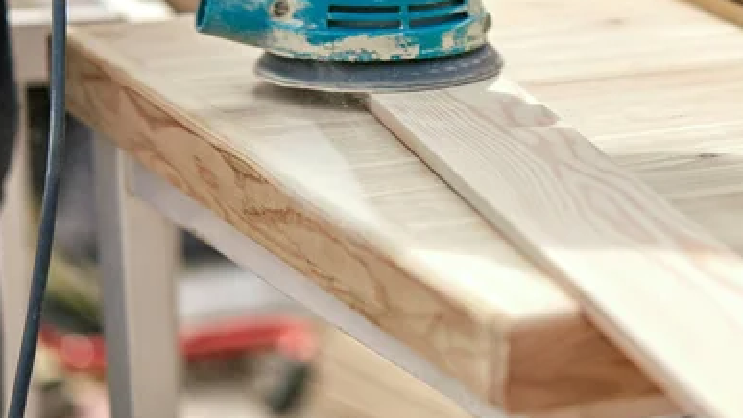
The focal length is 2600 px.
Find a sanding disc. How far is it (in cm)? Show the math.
Position in the image: (381, 73)
Opposite edges: (258, 75), (500, 69)
Span in pixels = √((500 - 258)² + (75 - 69)²) = 242 px
Real span ≈ 12.3 cm
Distance = focal length × real span / span in pixels = 2600 × 12.3 / 242 = 132.1 cm
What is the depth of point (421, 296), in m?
1.09
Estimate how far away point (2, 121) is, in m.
1.50
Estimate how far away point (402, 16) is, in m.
1.31
